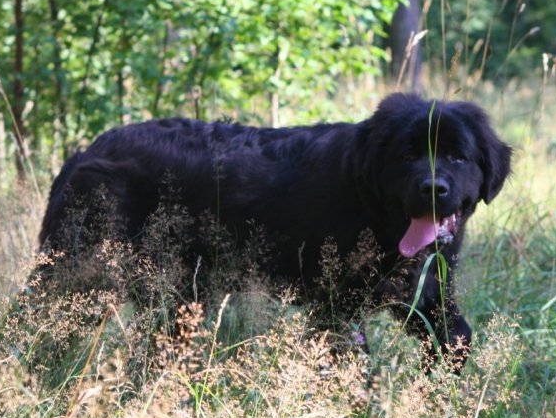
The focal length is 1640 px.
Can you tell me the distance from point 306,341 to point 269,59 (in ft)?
24.2

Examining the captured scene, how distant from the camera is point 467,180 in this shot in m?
7.33

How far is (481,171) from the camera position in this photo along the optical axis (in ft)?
24.8

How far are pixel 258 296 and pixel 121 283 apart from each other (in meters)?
0.63

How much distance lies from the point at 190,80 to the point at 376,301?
5.50m

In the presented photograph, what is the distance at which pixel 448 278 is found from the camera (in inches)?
299

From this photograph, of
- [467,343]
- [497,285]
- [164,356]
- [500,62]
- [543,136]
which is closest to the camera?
[164,356]

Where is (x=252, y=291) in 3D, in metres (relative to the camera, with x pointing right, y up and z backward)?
(-0.12, -0.37, -7.36)

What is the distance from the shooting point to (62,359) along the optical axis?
23.2 ft

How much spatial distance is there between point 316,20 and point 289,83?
23.6 inches

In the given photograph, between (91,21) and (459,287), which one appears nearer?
(459,287)

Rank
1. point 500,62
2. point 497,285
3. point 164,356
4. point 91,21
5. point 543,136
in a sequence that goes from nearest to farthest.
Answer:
point 164,356 → point 497,285 → point 91,21 → point 543,136 → point 500,62

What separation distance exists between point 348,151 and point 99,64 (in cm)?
589

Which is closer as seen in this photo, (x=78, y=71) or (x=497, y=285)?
(x=497, y=285)

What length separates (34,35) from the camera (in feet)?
40.0

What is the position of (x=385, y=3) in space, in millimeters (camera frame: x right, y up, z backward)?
(838, 1595, -12770)

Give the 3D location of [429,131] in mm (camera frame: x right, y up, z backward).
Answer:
(621, 317, -6716)

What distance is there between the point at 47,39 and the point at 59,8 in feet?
2.36

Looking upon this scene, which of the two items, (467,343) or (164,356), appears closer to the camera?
(164,356)

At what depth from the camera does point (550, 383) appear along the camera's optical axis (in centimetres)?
730

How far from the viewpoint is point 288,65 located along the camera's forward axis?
12.9m

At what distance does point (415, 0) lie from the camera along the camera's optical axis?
738 inches

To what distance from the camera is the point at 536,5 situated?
54.5m
